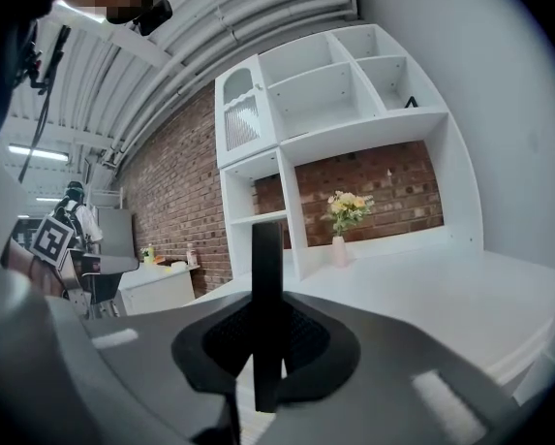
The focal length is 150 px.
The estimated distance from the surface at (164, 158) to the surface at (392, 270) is two hundred seven centimetres.
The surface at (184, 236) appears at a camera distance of one hundred fifteen centimetres.
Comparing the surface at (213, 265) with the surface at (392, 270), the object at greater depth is the surface at (213, 265).
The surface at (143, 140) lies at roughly one hundred fifty-six centimetres from the camera.
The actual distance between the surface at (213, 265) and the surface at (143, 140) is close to two hundred thirty-two centimetres.
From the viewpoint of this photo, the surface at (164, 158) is one hundred twenty-nine centimetres away.
